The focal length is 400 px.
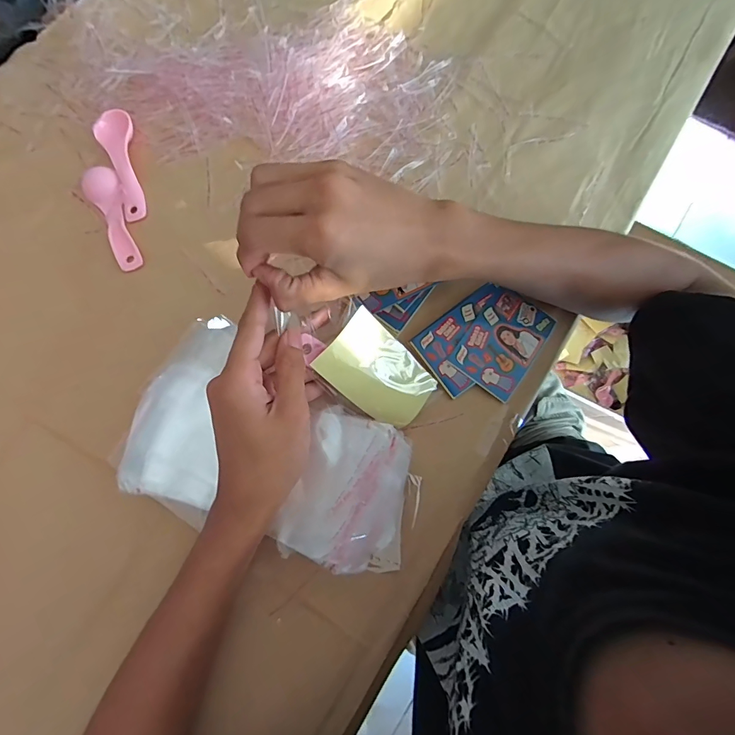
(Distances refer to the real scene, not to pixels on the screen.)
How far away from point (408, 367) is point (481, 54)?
334 millimetres

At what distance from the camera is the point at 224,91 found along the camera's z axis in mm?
370

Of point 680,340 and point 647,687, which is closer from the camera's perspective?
point 647,687

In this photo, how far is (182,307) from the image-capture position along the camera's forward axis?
1.148 ft

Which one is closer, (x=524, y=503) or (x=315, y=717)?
(x=315, y=717)

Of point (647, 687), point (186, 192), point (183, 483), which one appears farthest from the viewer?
point (186, 192)

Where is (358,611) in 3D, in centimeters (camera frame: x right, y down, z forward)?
(-0.6, 18.3, 29.9)

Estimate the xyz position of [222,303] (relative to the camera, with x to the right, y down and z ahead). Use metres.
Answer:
(-0.126, -0.055, 0.345)

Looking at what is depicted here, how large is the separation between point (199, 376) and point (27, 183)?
0.893 ft

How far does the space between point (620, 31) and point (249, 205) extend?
46.1cm

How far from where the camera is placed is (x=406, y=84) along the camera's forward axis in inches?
15.03

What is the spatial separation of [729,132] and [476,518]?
2034mm

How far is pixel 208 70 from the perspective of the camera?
0.36 metres

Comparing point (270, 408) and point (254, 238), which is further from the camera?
point (270, 408)

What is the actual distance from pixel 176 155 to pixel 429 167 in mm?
239

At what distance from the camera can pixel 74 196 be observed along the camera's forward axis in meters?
0.37

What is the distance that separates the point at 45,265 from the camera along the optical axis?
1.169ft

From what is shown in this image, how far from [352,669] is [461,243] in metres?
0.31

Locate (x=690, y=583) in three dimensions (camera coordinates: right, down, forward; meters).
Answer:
(0.163, 0.109, 0.201)

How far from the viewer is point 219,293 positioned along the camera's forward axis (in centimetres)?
34.7

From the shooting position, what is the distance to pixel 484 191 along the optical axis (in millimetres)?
369

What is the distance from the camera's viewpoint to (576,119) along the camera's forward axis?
38.1 cm

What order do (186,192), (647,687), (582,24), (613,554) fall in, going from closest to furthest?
(647,687) → (613,554) → (186,192) → (582,24)
